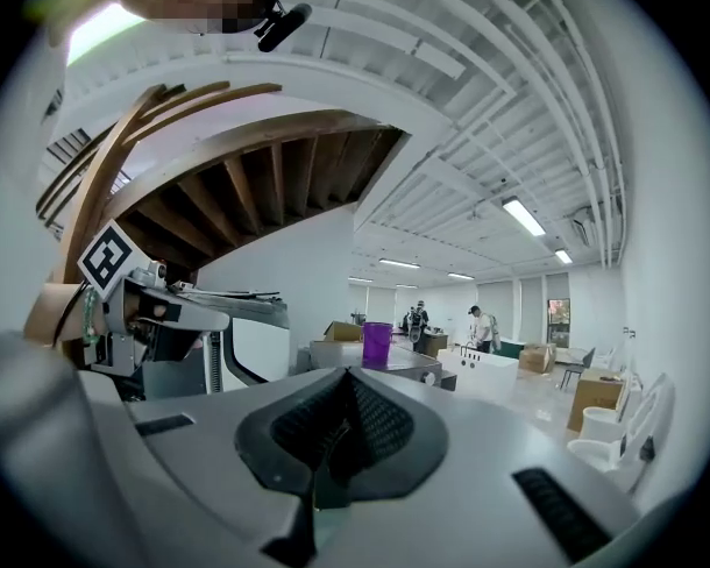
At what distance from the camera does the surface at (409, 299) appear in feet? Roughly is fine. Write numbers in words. Twenty feet.
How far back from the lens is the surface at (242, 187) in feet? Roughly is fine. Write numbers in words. Three feet.
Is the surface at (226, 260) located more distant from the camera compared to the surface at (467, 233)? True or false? False.
